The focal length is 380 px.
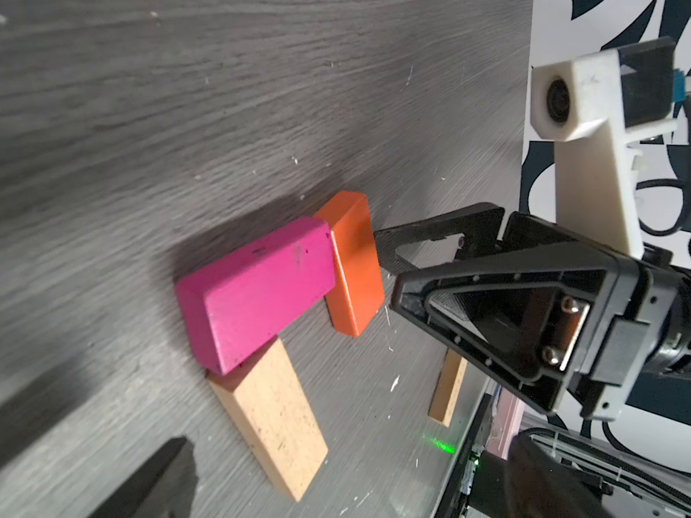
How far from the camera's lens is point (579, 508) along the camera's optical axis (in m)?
0.07

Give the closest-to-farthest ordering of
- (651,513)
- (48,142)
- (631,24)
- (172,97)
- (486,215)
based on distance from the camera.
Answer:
1. (48,142)
2. (172,97)
3. (486,215)
4. (651,513)
5. (631,24)

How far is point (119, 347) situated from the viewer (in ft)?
0.34

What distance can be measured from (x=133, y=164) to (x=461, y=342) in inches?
5.31

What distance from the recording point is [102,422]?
4.11 inches

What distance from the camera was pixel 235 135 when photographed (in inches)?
4.84

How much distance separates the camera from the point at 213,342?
0.11 metres

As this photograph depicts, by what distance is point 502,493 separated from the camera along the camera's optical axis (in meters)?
0.44

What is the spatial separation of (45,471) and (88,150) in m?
0.07

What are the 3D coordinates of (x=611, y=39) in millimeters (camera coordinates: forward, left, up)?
(466, -331, 257)

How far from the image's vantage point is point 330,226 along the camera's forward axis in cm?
15.0

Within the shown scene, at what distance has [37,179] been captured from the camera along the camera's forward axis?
8.2 cm

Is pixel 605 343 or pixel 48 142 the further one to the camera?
pixel 605 343

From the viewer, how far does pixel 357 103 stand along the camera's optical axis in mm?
176

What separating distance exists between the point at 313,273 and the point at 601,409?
0.13m

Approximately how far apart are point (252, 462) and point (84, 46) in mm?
148

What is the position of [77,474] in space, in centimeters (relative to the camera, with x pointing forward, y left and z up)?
(10.1, 7.1, -5.3)

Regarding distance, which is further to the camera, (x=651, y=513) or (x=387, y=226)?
(x=651, y=513)

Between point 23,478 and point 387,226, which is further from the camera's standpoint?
point 387,226

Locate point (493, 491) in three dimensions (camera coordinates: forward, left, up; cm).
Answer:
(44.7, -16.9, -24.9)

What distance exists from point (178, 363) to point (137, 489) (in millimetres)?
49

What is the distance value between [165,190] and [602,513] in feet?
0.40

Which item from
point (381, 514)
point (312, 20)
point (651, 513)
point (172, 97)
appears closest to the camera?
point (172, 97)
